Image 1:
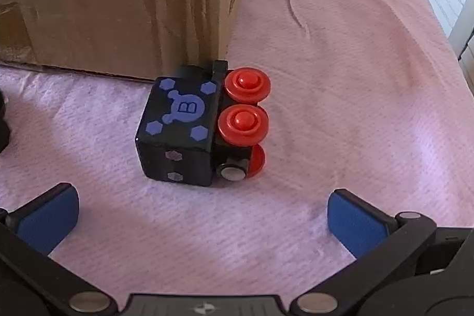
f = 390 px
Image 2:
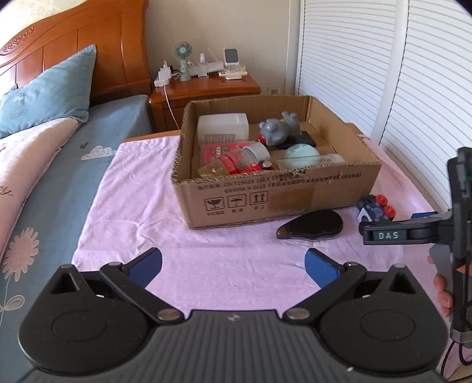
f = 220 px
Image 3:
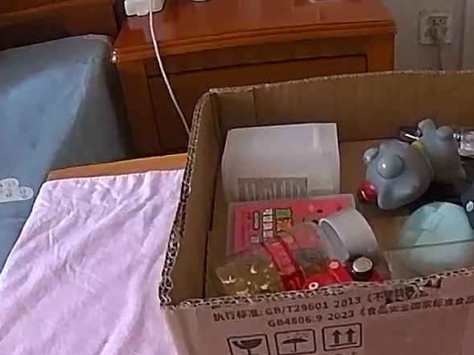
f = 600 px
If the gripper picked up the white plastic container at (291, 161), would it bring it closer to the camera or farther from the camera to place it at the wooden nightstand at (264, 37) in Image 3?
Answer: farther
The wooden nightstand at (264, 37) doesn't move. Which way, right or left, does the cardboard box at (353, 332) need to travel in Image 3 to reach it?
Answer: left
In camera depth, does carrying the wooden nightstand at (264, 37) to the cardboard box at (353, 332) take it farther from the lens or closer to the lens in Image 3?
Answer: closer
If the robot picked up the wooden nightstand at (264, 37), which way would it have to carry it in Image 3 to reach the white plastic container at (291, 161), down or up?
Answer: down
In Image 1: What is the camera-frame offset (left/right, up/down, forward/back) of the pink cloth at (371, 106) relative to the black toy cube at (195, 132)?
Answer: 8.9cm to the right / 0.9cm up / 4.5cm forward
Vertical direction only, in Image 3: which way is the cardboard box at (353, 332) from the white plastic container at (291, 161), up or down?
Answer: down
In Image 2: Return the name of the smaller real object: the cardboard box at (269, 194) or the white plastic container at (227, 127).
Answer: the white plastic container
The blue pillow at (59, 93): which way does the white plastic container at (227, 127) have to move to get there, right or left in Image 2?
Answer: left
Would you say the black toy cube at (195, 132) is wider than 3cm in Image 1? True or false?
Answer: true
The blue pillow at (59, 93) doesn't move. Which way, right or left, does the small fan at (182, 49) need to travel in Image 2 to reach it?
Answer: left
